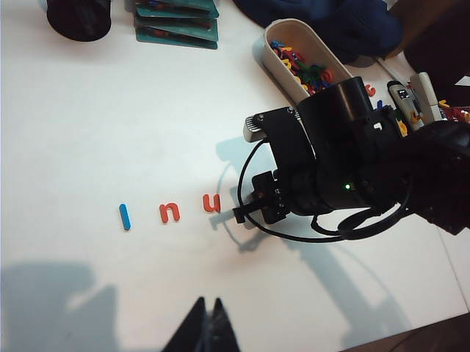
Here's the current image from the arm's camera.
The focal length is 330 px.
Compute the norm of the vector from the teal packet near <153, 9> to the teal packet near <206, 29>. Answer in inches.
About 3.4 in
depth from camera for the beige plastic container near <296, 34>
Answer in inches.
About 23.4 in
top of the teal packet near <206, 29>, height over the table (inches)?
About 0.7 in
